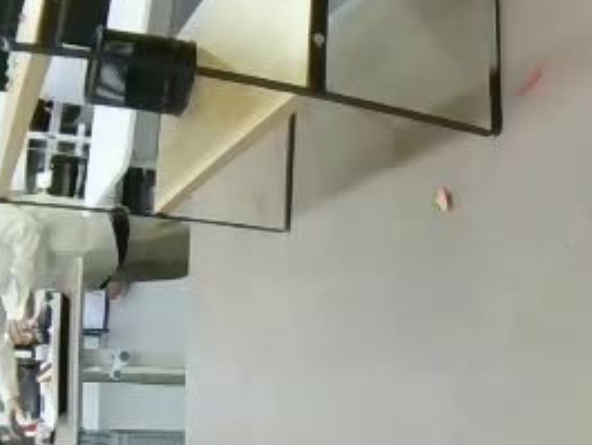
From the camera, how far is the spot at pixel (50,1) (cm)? 47.5cm.
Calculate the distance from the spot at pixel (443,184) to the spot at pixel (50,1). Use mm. 352mm.
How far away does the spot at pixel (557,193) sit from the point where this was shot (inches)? 21.0in.
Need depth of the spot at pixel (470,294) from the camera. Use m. 0.610m.
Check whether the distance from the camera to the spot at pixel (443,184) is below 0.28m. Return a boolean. False
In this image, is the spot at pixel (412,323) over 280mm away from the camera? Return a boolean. True
